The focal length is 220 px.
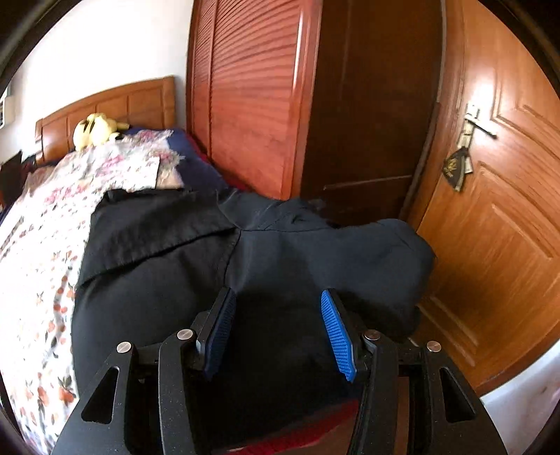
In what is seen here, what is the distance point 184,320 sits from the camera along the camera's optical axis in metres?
0.113

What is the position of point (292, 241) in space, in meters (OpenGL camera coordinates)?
(0.006, -0.001, -0.158)

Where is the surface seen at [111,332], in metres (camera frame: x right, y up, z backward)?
(-0.105, -0.056, -0.096)

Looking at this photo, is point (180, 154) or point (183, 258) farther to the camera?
point (180, 154)

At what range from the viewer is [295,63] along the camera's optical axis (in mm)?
308

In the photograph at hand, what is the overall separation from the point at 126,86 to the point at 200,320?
7.092 feet

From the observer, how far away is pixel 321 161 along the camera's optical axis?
437mm

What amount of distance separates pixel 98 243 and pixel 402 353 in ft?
0.745

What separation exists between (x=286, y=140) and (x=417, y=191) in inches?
24.41

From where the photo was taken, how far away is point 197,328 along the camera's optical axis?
8.2cm

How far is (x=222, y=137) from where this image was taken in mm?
776

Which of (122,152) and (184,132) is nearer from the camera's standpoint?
(122,152)

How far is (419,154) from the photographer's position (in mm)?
670

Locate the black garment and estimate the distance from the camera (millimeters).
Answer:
(196,266), 148 millimeters

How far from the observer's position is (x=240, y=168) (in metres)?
0.679

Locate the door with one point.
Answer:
[497,224]

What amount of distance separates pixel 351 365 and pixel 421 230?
0.893 meters

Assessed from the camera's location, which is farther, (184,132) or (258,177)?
(184,132)

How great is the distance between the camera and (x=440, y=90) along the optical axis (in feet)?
1.638
